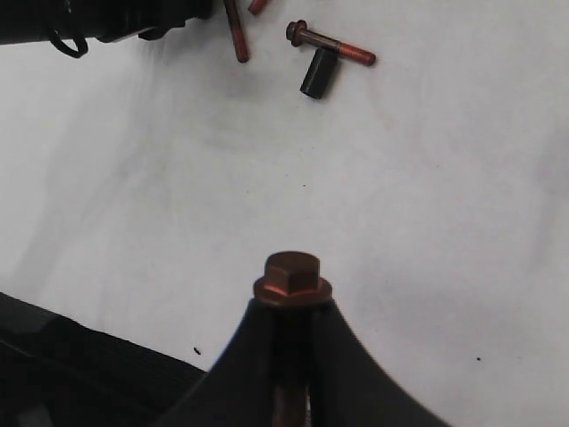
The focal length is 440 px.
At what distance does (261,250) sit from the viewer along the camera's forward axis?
0.349 metres

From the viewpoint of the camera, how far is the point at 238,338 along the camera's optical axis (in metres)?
0.094

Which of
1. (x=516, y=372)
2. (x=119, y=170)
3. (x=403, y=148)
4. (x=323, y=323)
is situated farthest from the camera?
(x=119, y=170)

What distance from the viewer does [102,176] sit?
1.437 ft

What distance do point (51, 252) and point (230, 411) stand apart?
0.457 m

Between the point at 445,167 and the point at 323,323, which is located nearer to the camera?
the point at 323,323

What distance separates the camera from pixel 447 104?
0.294 m

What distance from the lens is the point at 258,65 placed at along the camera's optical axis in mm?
362

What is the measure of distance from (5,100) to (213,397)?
57.2 cm

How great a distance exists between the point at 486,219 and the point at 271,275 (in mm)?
217

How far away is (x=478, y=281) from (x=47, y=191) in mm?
427

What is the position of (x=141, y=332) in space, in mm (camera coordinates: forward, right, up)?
(399, -126, -105)

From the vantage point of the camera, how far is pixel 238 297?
355 millimetres

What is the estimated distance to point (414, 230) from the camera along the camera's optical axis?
11.77 inches

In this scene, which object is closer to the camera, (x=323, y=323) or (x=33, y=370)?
(x=323, y=323)

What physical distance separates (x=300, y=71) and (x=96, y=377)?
335 millimetres

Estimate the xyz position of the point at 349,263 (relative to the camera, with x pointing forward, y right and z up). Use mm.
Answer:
(317, 47, -35)

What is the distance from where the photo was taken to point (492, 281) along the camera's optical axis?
27.7 cm

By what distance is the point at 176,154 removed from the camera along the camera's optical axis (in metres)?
0.395

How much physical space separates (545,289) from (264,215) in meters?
0.196

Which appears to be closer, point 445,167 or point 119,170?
point 445,167

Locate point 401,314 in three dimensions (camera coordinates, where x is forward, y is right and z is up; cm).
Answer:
(30.0, 7.9, -6.8)

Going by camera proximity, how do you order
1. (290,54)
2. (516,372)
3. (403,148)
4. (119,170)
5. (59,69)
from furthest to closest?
(59,69) > (119,170) > (290,54) > (403,148) > (516,372)
